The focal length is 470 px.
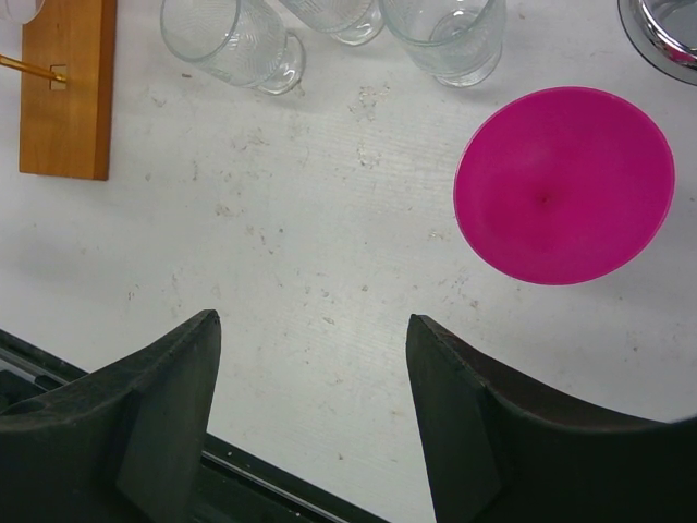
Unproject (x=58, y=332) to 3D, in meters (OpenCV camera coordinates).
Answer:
(-0.349, 0.086, 0.545)

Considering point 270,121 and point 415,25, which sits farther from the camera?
point 270,121

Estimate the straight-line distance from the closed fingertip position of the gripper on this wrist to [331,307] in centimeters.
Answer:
27.2

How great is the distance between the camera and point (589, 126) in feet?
0.71

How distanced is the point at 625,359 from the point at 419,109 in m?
0.24

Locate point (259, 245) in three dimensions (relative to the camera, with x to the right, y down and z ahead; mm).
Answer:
(-84, -15, 441)

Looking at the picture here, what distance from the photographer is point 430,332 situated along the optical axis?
0.398ft

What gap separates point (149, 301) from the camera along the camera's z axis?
0.49 m

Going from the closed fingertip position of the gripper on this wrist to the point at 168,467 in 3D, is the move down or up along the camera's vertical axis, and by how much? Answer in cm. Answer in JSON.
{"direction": "down", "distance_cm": 2.4}

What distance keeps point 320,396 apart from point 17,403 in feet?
1.36

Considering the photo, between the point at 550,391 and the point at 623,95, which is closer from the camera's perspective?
the point at 550,391

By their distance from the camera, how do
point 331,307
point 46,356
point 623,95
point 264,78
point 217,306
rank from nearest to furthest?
point 623,95 → point 264,78 → point 331,307 → point 217,306 → point 46,356

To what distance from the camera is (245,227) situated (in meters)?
0.45

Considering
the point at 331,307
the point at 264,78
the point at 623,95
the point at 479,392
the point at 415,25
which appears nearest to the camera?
the point at 479,392

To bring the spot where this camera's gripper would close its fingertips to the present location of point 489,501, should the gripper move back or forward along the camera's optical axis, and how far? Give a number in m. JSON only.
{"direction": "back", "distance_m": 0.071}

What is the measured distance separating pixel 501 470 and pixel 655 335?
1.072 feet

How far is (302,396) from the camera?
1.432ft

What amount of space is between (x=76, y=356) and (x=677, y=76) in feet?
2.05

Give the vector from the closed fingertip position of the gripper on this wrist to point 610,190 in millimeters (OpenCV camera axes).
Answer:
(138, -53, 86)

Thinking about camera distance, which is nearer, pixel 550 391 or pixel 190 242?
pixel 550 391

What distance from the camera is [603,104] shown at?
19.8 cm

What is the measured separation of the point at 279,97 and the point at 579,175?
26.8cm

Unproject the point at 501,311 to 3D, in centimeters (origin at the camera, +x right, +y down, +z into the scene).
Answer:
(11.7, 3.8, 37.2)

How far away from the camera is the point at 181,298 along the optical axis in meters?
0.48

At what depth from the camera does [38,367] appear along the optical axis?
22.22 inches

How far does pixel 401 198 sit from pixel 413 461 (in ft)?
0.73

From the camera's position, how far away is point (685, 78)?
32.1 cm
